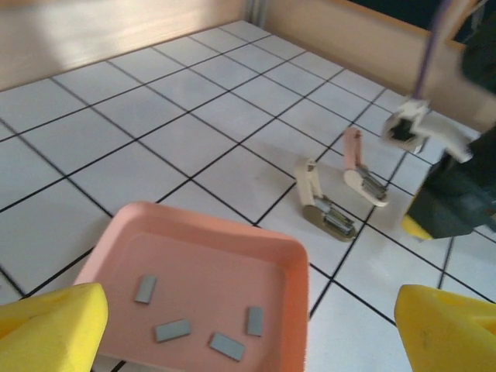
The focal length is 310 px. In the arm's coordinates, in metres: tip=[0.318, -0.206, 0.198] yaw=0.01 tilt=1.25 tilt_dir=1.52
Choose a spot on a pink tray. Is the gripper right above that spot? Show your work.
Pink tray: at (294, 267)
Where the gripper would land: below the image
Offset right in the image ~ 0.073 m
Offset up in the image ~ 0.112 m
Image right, in the arm's axes = (cos(yaw), sin(yaw)) = (cos(0.01), sin(0.01)) = (1.000, 0.010)
Image up, in the arm's axes = (-sin(yaw), cos(yaw)) = (-0.010, 1.000)
Move = offset right * image right + offset up * image up = 0.073 * (1.000, 0.010) + 0.112 * (-0.010, 1.000) = (0.072, 0.113) m
New position = tip + move = (0.318, -0.206) + (0.072, 0.113) = (0.390, -0.093) m
Length of the move = sqrt(0.072**2 + 0.113**2) = 0.134 m
Lined up (within 0.02 m)? 0.134 >= 0.02, so no
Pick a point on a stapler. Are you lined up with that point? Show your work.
Stapler: at (333, 211)
Where the gripper would land: below the image
Offset right in the image ~ 0.127 m
Offset up in the image ~ 0.191 m
Image right, in the arm's axes = (cos(yaw), sin(yaw)) = (cos(0.01), sin(0.01)) = (1.000, 0.010)
Image up, in the arm's axes = (-sin(yaw), cos(yaw)) = (-0.010, 1.000)
Move = offset right * image right + offset up * image up = 0.127 * (1.000, 0.010) + 0.191 * (-0.010, 1.000) = (0.125, 0.192) m
New position = tip + move = (0.318, -0.206) + (0.125, 0.192) = (0.443, -0.014) m
Length of the move = sqrt(0.125**2 + 0.192**2) = 0.229 m
Lined up (within 0.02 m)? 0.229 >= 0.02, so no
